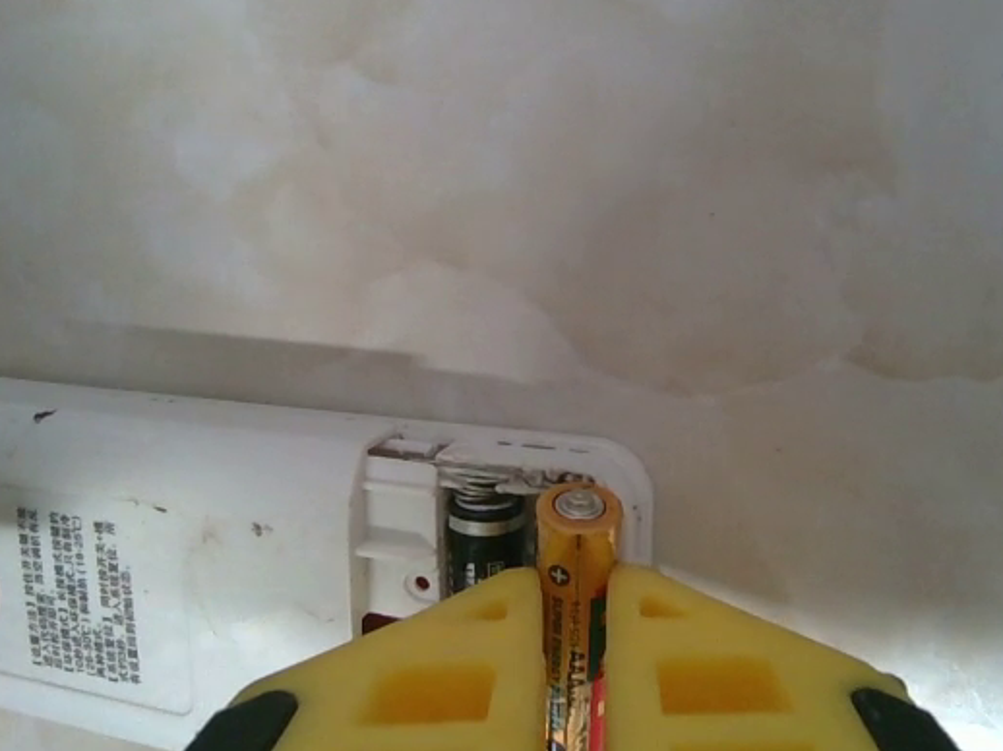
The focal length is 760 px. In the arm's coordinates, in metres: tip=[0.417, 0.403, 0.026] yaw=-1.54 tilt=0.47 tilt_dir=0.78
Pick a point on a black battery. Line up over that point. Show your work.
Black battery: pixel (486, 525)
Where the gripper would land: (603, 564)
Offset right in the image ≈ -0.012 m
Offset up in the image ≈ 0.009 m
Image right, in the arm's axes = (cos(yaw), sin(yaw)) = (cos(-1.54), sin(-1.54)) = (0.031, -1.000)
Image up, in the arm's axes = (-sin(yaw), cos(yaw)) = (1.000, 0.031)
Move = offset right * image right + offset up * image up = -0.012 * (0.031, -1.000) + 0.009 * (1.000, 0.031) = (0.009, 0.012) m
New position = tip + move = (0.417, 0.403) + (0.009, 0.012) = (0.426, 0.415) m
Length of the move = sqrt(0.009^2 + 0.012^2) = 0.015 m
Already lined up (within 0.02 m)? 0.015 < 0.02, so yes
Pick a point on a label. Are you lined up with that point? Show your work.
Label: pixel (91, 618)
Where the gripper would land: (603, 564)
Offset right in the image ≈ -0.073 m
Offset up in the image ≈ -0.011 m
Image right, in the arm's axes = (cos(yaw), sin(yaw)) = (cos(-1.54), sin(-1.54)) = (0.031, -1.000)
Image up, in the arm's axes = (-sin(yaw), cos(yaw)) = (1.000, 0.031)
Move = offset right * image right + offset up * image up = -0.073 * (0.031, -1.000) + (-0.011) * (1.000, 0.031) = (-0.013, 0.073) m
New position = tip + move = (0.417, 0.403) + (-0.013, 0.073) = (0.404, 0.476) m
Length of the move = sqrt((-0.013)^2 + 0.073^2) = 0.074 m
Lined up (within 0.02 m)? 0.074 >= 0.02, so no
